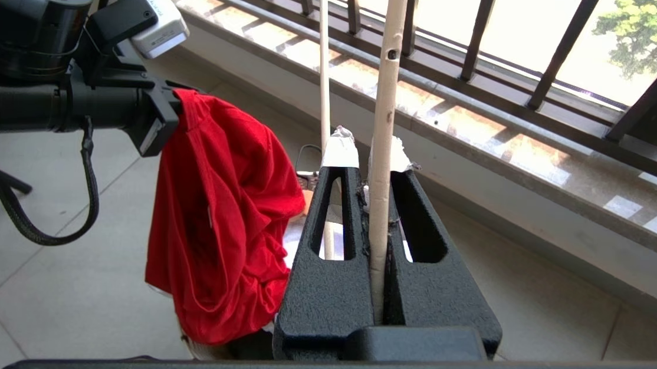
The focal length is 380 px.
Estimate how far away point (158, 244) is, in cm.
47.7
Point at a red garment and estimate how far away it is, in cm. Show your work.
Pixel: (230, 198)
Endpoints: (197, 341), (247, 114)
Span in pixels = √((247 − 197)² + (341 − 114)²) = 232 px
Real span ≈ 28.7 cm
Depth = focal length × real span / span in pixels = 380 × 28.7 / 232 = 47.0 cm
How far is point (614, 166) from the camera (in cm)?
64.7
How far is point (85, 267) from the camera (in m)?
0.954
